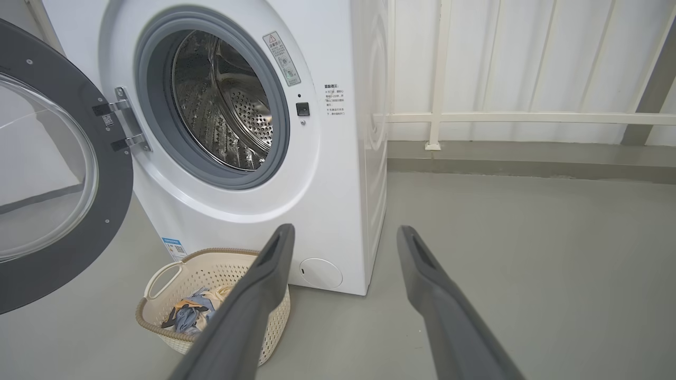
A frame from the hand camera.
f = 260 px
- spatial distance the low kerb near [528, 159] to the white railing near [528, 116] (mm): 173
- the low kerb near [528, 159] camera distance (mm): 1082
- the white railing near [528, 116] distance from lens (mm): 1070
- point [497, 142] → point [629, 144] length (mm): 538
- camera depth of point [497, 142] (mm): 1258
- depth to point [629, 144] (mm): 1098
